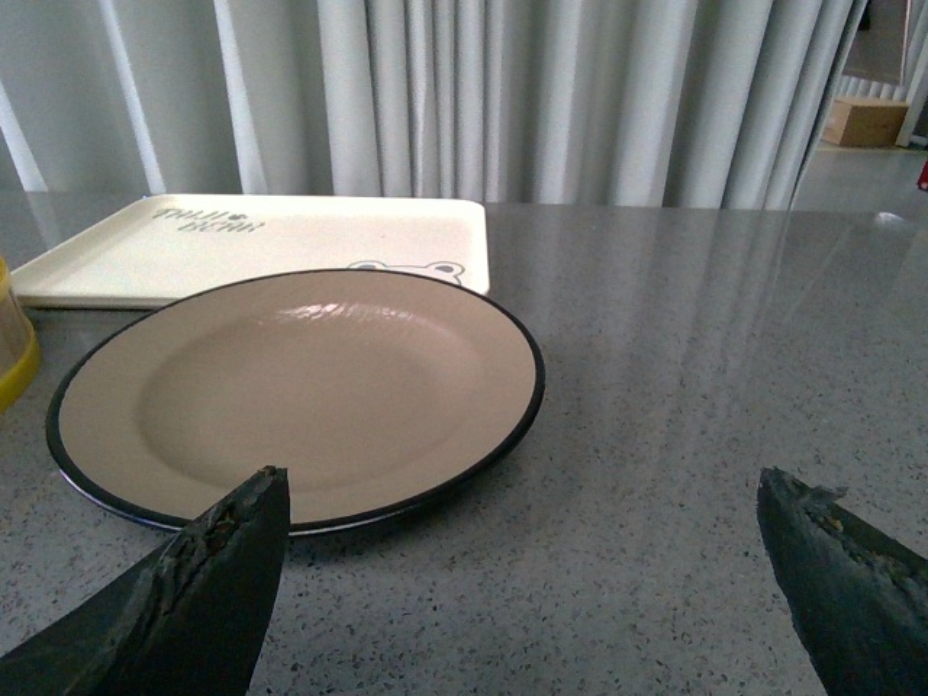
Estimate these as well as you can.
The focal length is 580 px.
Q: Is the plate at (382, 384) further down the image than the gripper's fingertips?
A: No.
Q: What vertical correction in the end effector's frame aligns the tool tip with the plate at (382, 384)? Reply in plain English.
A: The up/down offset of the plate at (382, 384) from the tool axis, in the gripper's own frame, is 10.9 cm down.
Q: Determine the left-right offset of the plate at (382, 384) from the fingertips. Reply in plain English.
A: Measured left/right from the fingertips, the plate at (382, 384) sits 5.5 cm to the left.
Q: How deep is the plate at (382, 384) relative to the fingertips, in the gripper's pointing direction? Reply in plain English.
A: The approach depth from the fingertips to the plate at (382, 384) is about 19.8 cm.
